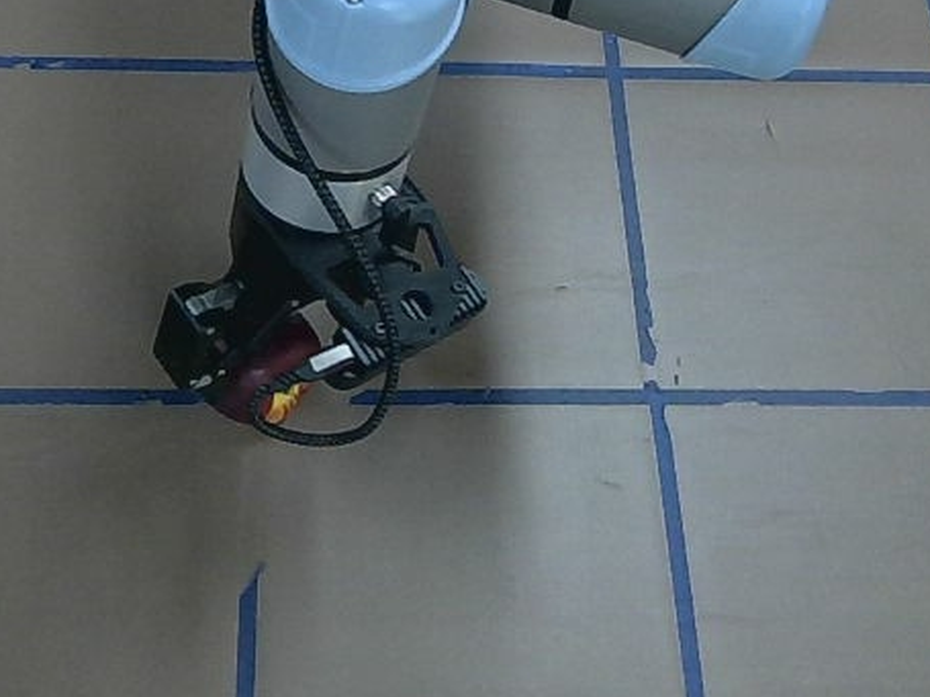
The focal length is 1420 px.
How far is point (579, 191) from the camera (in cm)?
93.3
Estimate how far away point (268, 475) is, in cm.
83.1
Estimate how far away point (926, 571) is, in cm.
82.3
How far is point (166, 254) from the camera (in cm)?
90.1
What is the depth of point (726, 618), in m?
0.801
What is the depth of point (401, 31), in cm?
53.9
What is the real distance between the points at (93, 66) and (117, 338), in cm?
20.1
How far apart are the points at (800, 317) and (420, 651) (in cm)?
31.9
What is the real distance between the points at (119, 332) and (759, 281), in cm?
40.3
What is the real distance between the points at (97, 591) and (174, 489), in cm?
7.1
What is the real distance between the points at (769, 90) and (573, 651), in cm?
41.0
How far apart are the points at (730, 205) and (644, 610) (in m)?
0.277
